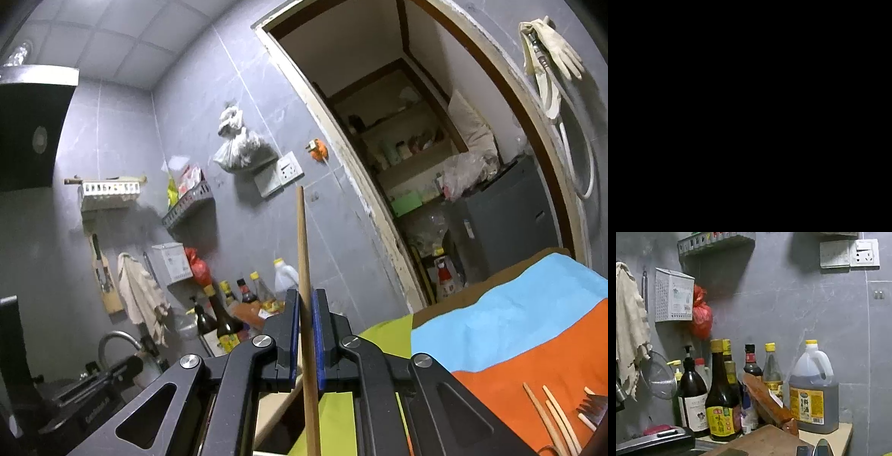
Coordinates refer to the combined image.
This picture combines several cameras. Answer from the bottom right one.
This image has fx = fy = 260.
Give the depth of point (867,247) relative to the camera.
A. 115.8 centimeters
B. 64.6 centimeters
B.
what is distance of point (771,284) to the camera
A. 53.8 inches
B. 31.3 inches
B.
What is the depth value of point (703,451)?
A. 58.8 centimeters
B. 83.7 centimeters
A.
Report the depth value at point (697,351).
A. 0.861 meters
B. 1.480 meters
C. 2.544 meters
A.
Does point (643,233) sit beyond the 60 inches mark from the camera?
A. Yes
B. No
B.
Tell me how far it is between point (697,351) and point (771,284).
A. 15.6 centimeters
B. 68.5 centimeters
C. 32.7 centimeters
C.
